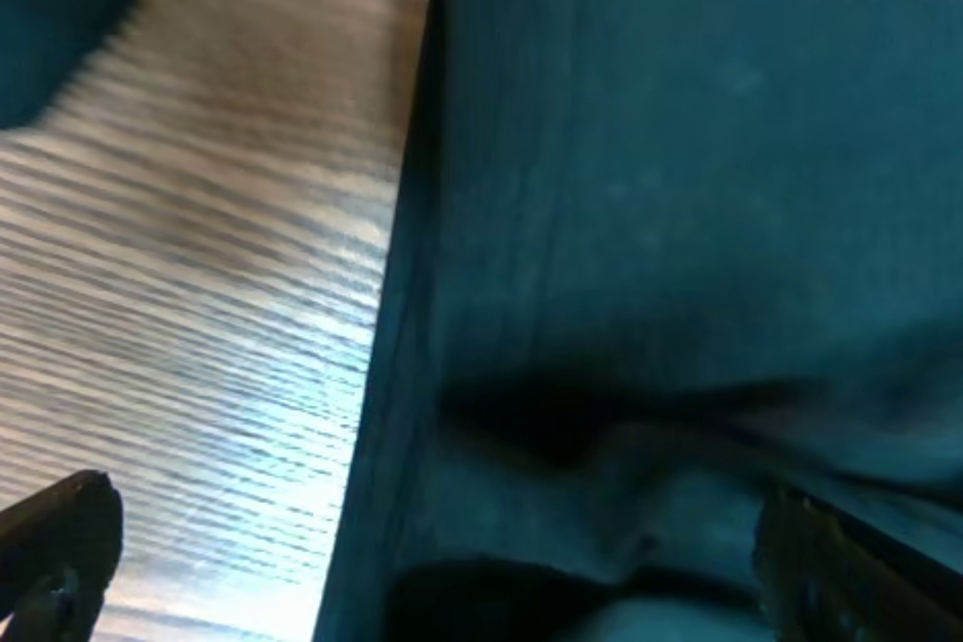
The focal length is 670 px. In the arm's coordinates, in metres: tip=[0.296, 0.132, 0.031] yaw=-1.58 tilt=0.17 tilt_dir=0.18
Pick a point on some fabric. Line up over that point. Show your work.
Fabric: pixel (738, 292)
Spot straight below the gripper: (444, 388)
Offset right in the picture ~ 0.056 m
Offset up in the picture ~ 0.022 m
Picture right, in the arm's axes = (cos(yaw), sin(yaw)) = (cos(-1.58), sin(-1.58)) = (-0.009, -1.000)
Picture up, in the arm's axes = (-sin(yaw), cos(yaw)) = (1.000, -0.009)
Move = offset right * picture right + offset up * picture up = 0.056 * (-0.009, -1.000) + 0.022 * (1.000, -0.009) = (0.021, -0.056) m
Target = tip + move = (0.296, 0.132) + (0.021, -0.056) = (0.317, 0.076) m
Length of the move = sqrt(0.021**2 + (-0.056)**2) = 0.060 m
Lined up already (within 0.02 m)? 0.060 >= 0.02, so no
